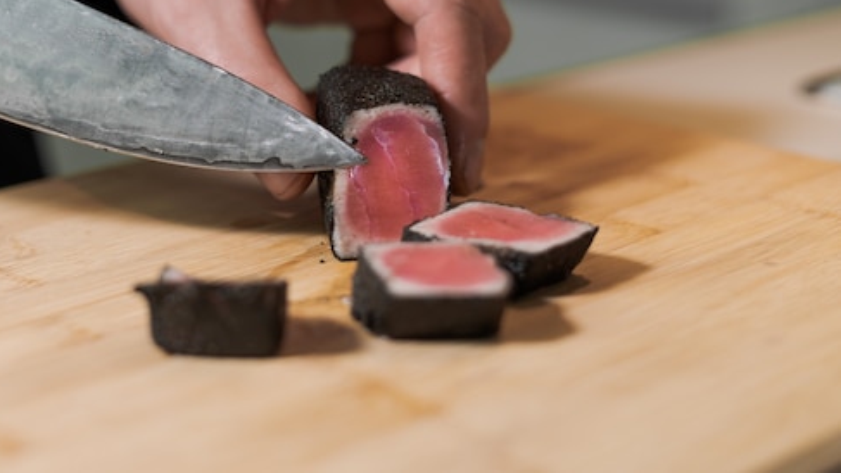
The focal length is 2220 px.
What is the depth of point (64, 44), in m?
0.59
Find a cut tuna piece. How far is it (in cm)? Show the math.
Position in the image: (387, 151)
Edges: (379, 240), (382, 68)
Size in pixels = sqrt((382 - 379)**2 + (240 - 68)**2) = 172 px
Physical size ~ 4.6 cm
Distance from the camera = focal length * physical size / size in pixels = 2220 * 4.6 / 172 = 59.4 cm
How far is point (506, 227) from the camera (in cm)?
56.6
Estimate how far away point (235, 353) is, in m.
0.52
